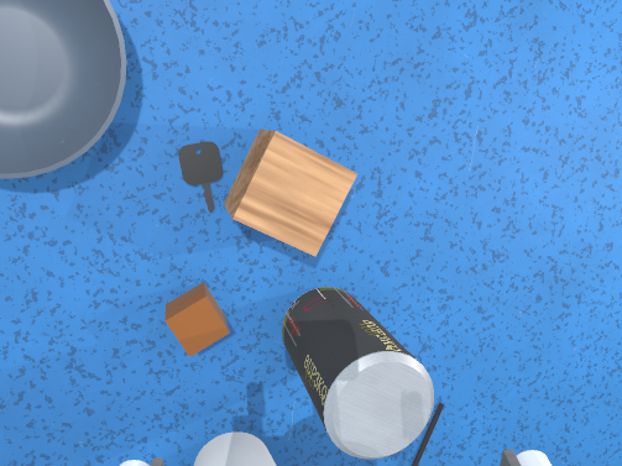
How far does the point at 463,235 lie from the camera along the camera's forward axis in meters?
0.415

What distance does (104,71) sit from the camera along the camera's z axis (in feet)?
1.005

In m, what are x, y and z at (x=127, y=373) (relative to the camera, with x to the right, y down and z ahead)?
(-0.134, 0.103, 0.368)

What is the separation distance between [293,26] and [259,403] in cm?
28.3

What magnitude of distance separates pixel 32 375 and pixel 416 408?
0.857 ft

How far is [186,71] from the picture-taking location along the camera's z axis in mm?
334

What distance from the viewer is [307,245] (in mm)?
320

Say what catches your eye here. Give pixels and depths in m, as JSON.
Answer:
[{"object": "key", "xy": [202, 167], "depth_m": 0.347}, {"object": "block", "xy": [288, 192], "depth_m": 0.310}, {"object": "can", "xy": [356, 375], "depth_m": 0.276}]

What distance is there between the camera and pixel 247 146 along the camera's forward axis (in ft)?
1.167

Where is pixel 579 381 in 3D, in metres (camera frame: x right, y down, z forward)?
(0.246, 0.136, 0.479)

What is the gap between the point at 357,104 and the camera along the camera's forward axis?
0.370 m

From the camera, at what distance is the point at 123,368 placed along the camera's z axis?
0.367 meters

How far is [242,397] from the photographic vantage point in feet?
1.299
